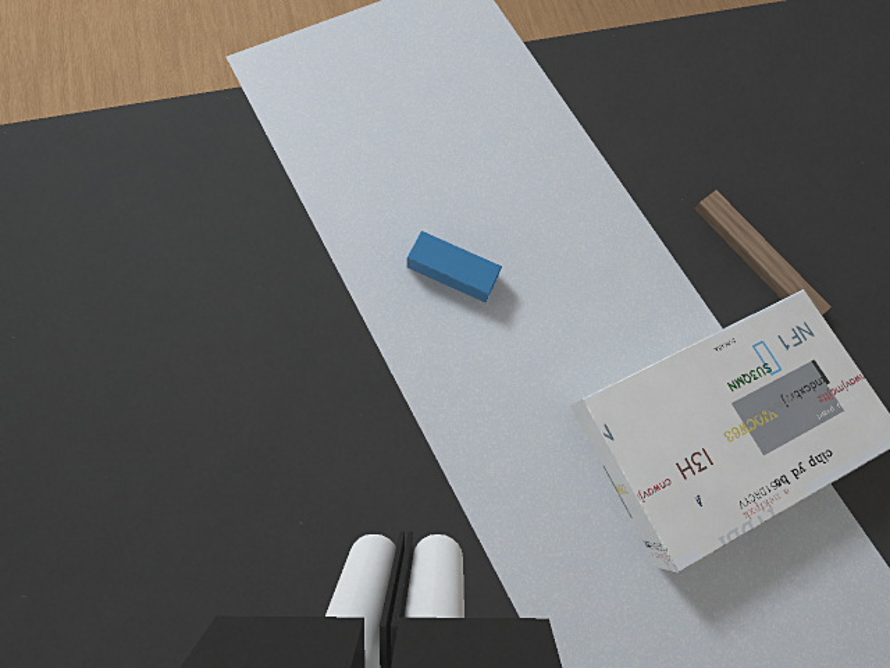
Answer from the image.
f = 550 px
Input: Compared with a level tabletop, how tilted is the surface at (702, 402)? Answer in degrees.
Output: 0
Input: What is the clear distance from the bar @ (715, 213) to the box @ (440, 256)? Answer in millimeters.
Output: 167
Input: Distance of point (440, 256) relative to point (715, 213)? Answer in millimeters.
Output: 215
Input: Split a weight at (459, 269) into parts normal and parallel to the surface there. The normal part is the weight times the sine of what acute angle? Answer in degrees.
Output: 90
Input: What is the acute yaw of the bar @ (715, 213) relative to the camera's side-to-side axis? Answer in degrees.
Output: 52
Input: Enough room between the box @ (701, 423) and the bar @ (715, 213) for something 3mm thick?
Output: yes
